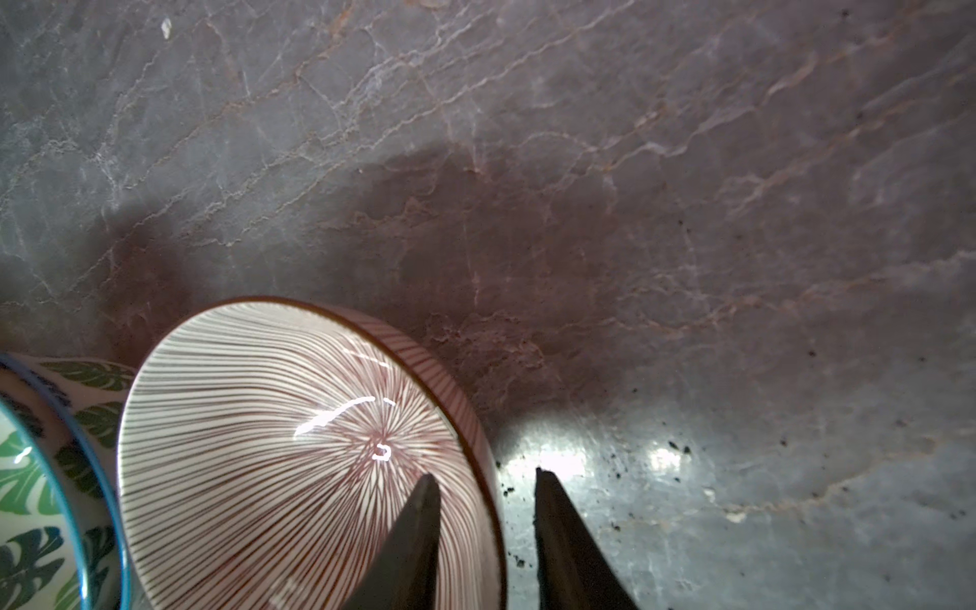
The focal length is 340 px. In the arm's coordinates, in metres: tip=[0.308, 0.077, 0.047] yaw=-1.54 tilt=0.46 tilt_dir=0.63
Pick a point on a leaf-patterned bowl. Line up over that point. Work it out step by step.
Leaf-patterned bowl: pixel (79, 388)
Where the gripper would land: (509, 433)
Offset right in the image ≈ -0.135 m
Offset up in the image ≈ 0.021 m
Image right, in the arm's axes = (cos(yaw), sin(yaw)) = (cos(-1.54), sin(-1.54)) = (0.031, -1.000)
Image up, in the arm's axes = (-sin(yaw), cos(yaw)) = (1.000, 0.031)
Move = offset right × image right + offset up × image up = -0.135 × (0.031, -1.000) + 0.021 × (1.000, 0.031) = (0.017, 0.136) m
Target = tip + move = (0.308, 0.077) + (0.017, 0.136) = (0.325, 0.213) m
Length of the move = √(0.017² + 0.136²) = 0.137 m
Lined up before moving (within 0.02 m)? 0.137 ≥ 0.02, so no
